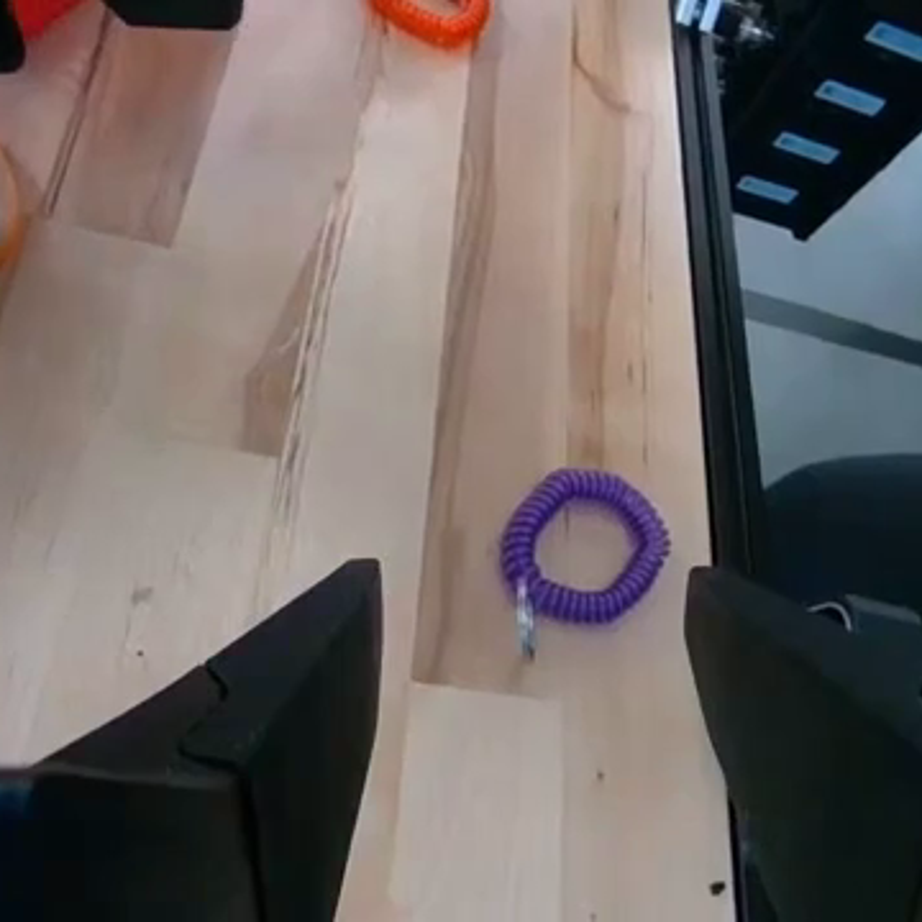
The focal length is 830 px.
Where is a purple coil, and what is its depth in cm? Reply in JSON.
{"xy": [574, 485], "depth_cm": 25.3}
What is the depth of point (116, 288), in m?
0.242
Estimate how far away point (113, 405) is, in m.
0.227
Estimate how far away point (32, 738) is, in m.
0.188
